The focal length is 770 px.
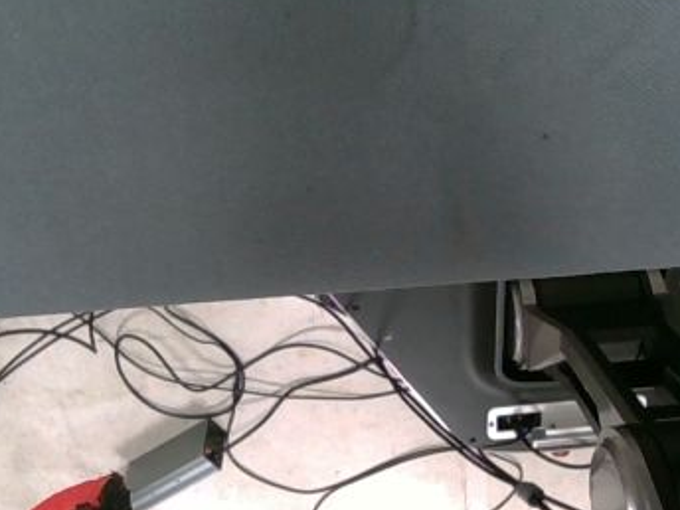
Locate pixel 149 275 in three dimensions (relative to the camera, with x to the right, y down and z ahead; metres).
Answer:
(-0.051, 0.006, 0.211)

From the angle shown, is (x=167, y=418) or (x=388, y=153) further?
(x=167, y=418)

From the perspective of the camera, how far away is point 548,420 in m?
0.96

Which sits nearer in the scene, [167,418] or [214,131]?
[214,131]

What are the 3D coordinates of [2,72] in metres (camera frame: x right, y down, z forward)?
(-0.076, -0.041, 0.184)

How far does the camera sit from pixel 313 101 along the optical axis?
7.41 inches

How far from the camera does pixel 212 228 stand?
0.20 metres

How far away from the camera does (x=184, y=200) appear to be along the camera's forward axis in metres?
0.20

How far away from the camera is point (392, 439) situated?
1.40 meters

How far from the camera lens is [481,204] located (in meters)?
0.20

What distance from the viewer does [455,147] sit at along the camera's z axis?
0.20m

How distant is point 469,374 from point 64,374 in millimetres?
726

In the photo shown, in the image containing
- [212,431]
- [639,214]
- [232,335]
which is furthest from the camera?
[212,431]

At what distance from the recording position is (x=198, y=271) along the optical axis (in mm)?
211

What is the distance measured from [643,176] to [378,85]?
74 millimetres

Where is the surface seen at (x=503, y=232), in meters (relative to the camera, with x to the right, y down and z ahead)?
(0.044, -0.006, 0.207)

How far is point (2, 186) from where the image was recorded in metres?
0.20

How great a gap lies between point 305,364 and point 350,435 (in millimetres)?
187

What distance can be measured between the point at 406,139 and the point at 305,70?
3.0 centimetres

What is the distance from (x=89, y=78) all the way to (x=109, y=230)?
0.04 m

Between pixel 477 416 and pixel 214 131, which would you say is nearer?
pixel 214 131

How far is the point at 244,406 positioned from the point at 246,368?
8.4 cm

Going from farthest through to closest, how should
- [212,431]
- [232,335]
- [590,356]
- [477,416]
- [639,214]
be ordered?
[212,431] > [232,335] > [477,416] > [590,356] > [639,214]
